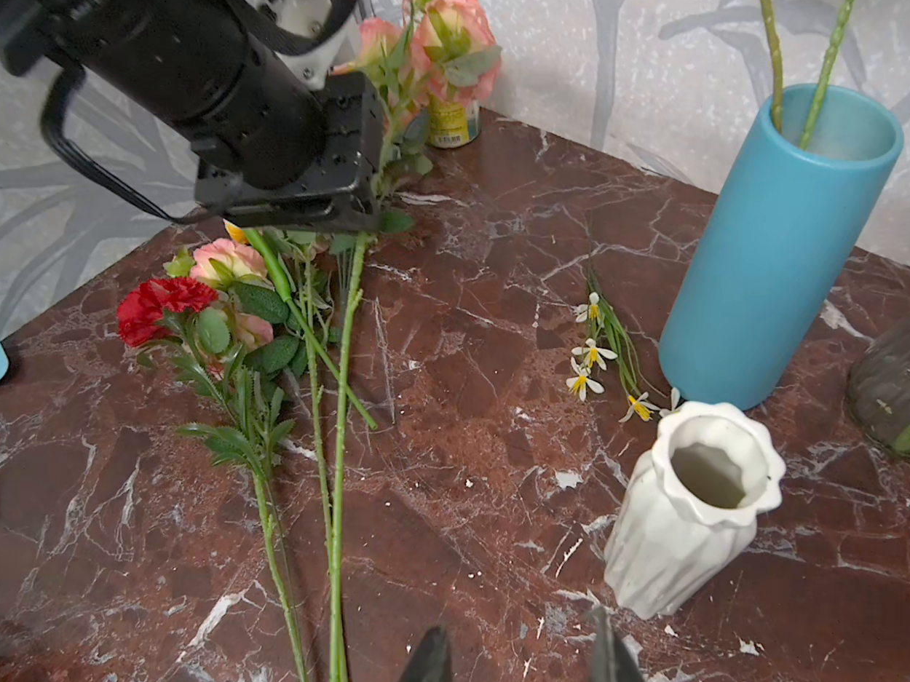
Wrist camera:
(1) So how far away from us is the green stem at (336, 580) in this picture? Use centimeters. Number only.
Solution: 35.5
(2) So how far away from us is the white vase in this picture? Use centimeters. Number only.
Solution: 23.0
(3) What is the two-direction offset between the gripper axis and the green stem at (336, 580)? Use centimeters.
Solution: left: 13.3, then down: 19.9
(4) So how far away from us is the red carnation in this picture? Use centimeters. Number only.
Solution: 39.6
